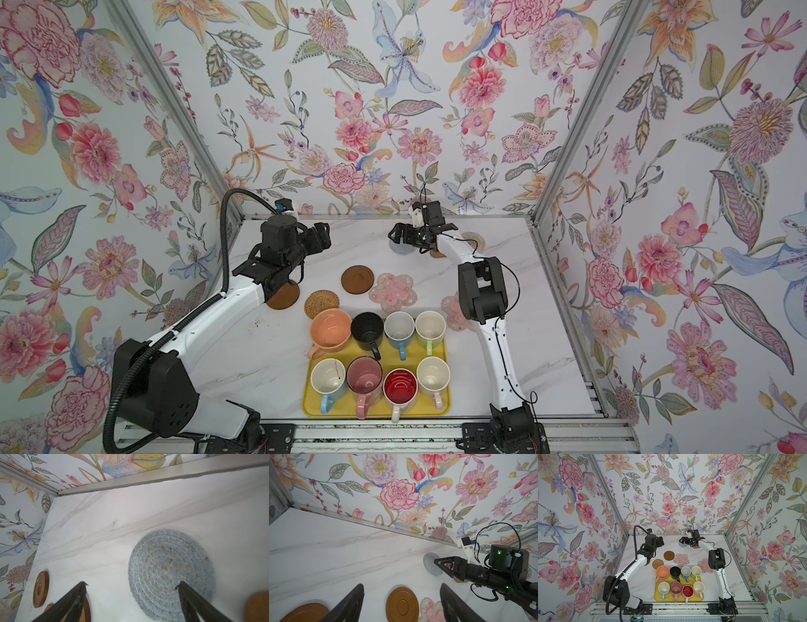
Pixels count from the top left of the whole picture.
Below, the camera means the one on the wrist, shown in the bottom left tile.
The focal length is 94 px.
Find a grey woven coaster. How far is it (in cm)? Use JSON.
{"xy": [170, 570], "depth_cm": 12.1}
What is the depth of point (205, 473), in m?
0.131
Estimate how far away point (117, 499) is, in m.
0.209
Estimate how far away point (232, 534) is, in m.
0.096
